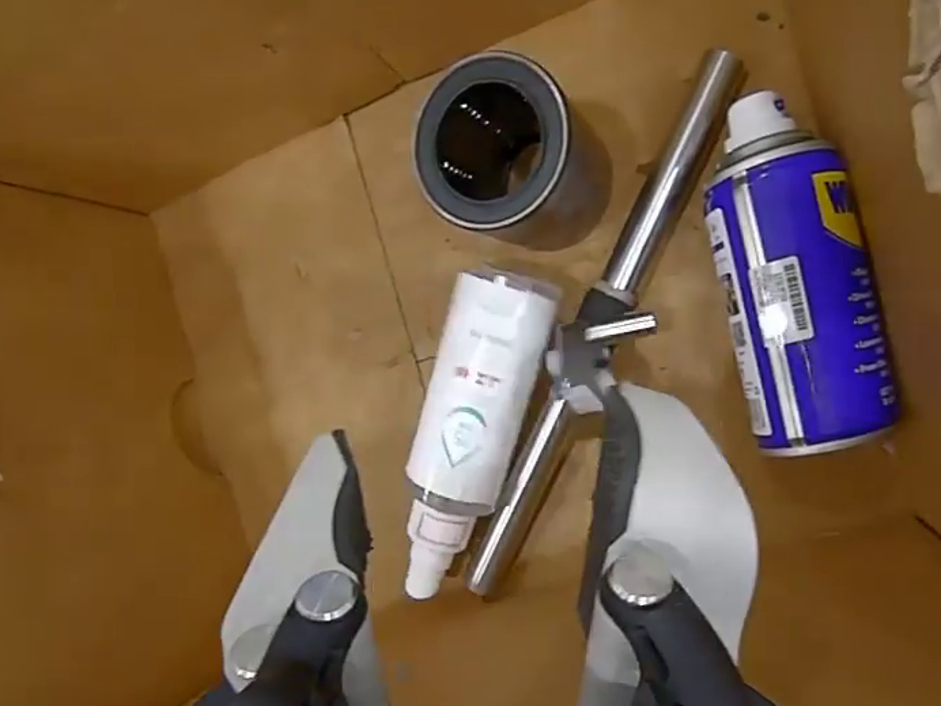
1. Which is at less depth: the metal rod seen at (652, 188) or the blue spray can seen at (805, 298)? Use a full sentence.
The nearer to the camera, of the metal rod seen at (652, 188) and the blue spray can seen at (805, 298), is the blue spray can.
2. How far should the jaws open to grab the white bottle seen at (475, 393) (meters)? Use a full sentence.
The estimated width of the white bottle seen at (475, 393) is 0.038 m.
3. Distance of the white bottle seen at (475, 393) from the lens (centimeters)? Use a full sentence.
The range from the camera to the white bottle seen at (475, 393) is 23.6 cm.
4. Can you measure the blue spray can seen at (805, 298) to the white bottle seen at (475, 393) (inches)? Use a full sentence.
distance from the blue spray can seen at (805, 298) to the white bottle seen at (475, 393) is roughly 4.6 in
